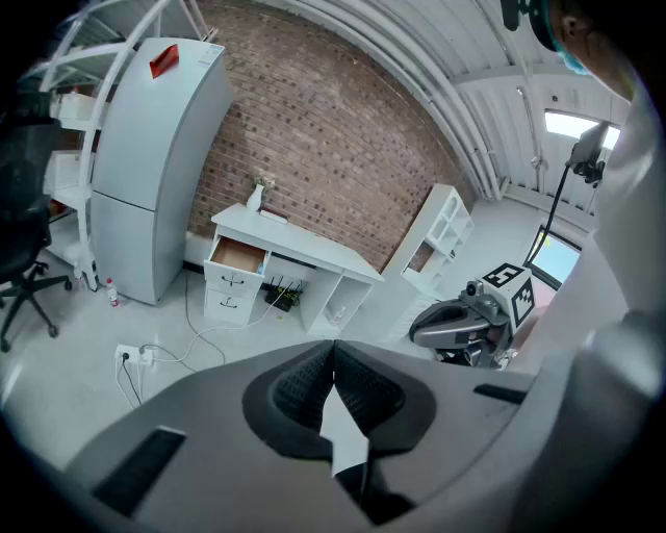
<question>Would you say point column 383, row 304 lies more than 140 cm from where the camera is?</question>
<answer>yes</answer>
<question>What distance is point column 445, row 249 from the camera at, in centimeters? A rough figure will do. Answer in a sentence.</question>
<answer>Point column 445, row 249 sits 220 cm from the camera.</answer>
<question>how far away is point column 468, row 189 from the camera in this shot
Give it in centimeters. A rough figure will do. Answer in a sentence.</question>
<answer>The camera sees point column 468, row 189 at a depth of 225 cm.</answer>
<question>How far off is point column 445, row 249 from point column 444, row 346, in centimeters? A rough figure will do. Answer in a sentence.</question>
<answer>In the real scene, point column 444, row 346 and point column 445, row 249 are separated by 260 cm, point to point.</answer>
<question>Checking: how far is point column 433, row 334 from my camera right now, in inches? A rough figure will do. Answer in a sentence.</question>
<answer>The z-distance from the camera to point column 433, row 334 is 7 in.</answer>
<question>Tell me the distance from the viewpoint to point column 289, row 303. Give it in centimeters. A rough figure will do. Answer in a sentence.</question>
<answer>Point column 289, row 303 sits 159 cm from the camera.</answer>
